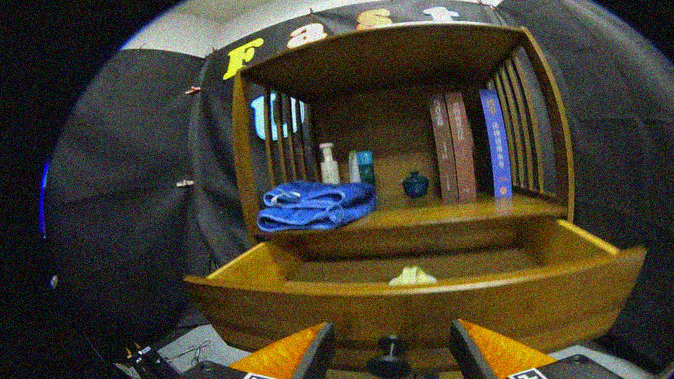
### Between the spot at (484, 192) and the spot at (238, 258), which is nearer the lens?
The spot at (238, 258)

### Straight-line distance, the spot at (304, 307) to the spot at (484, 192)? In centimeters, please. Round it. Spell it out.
Forty-eight centimetres

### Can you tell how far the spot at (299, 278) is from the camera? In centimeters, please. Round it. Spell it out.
Forty-two centimetres

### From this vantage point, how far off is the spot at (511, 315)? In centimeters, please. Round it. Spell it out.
Twelve centimetres

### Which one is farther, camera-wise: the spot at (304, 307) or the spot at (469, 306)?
The spot at (304, 307)

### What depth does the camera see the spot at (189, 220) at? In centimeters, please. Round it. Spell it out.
One hundred twenty-two centimetres

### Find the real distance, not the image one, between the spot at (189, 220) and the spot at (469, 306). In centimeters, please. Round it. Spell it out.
One hundred forty-eight centimetres

